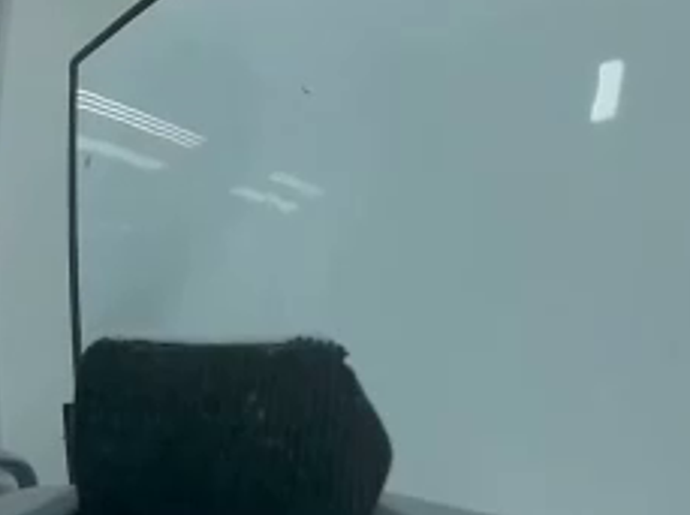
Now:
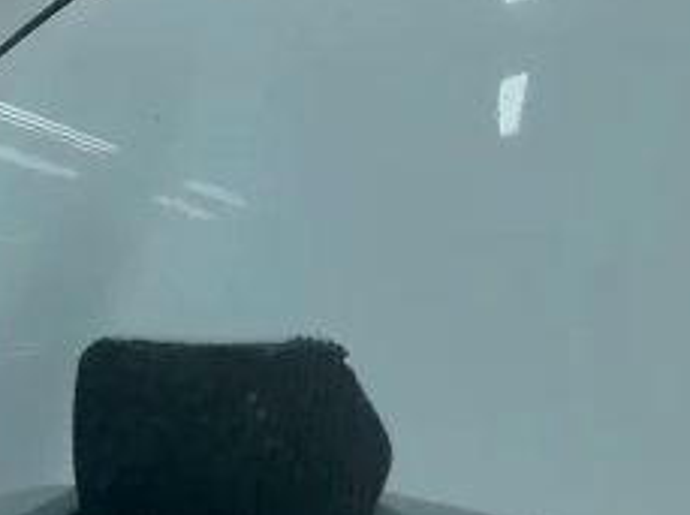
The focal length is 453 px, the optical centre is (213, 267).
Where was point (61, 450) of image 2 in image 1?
hidden
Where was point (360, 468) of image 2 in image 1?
on the gripper
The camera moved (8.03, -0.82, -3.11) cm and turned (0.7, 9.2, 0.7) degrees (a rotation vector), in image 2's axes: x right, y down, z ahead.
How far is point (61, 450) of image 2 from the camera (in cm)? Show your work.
In image 1: hidden, so can't triangulate
Estimated depth ≈ 51.7 cm
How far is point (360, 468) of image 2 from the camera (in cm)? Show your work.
In image 1: it moves with the camera, so can't triangulate
Estimated depth ≈ 7.2 cm
